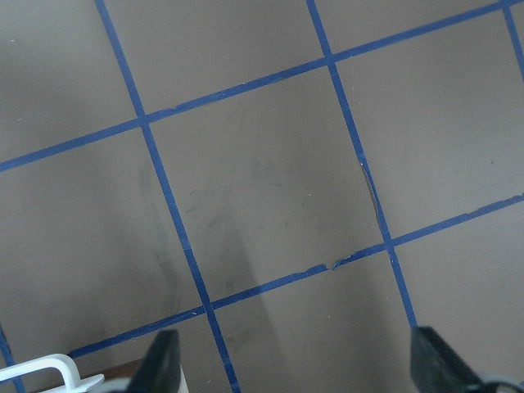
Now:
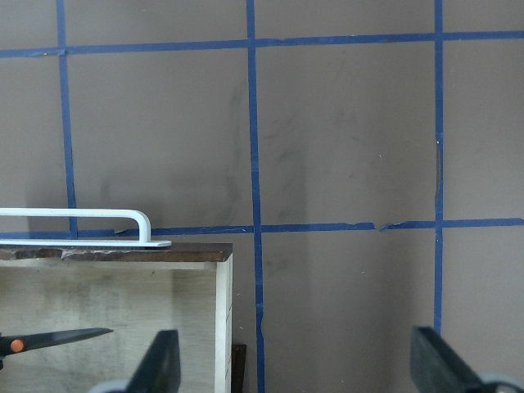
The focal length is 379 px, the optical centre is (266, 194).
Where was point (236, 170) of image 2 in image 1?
[167, 254]
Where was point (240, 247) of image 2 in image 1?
[196, 332]
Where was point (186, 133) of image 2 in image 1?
[102, 232]
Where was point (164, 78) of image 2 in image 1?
[62, 182]
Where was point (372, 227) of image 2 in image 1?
[324, 268]
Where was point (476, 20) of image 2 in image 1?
[362, 34]
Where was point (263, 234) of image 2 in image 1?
[216, 311]
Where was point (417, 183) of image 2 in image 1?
[354, 211]
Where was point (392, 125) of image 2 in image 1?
[312, 161]
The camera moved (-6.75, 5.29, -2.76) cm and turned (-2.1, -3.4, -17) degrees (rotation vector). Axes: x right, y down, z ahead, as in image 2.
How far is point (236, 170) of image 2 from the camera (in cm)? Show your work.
In image 1: (167, 254)
Lens distortion: small
Corrected for the turn = (167, 254) rotated by (2.1, 3.4, 17) degrees = (180, 212)
Parallax in x = 180 − 236 = -56 px
Pixels from centre = 180 − 266 = -86 px
Depth = (focal length × move right − pixels from centre × move ahead) / parallax = (379 × (-6.75) − (-86) × (-2.76)) / (-56) = (-2558.25 − 237.36) / (-56) = -2795.61 / (-56) = 49.9 cm
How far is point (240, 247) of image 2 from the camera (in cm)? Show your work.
In image 1: (196, 332)
Lens distortion: small
Corrected for the turn = (196, 332) rotated by (2.1, 3.4, 17) degrees = (185, 293)
Parallax in x = 185 − 240 = -55 px
Pixels from centre = 185 − 266 = -81 px
Depth = (focal length × move right − pixels from centre × move ahead) / parallax = (379 × (-6.75) − (-81) × (-2.76)) / (-55) = (-2558.25 − 223.56) / (-55) = -2781.81 / (-55) = 50.6 cm
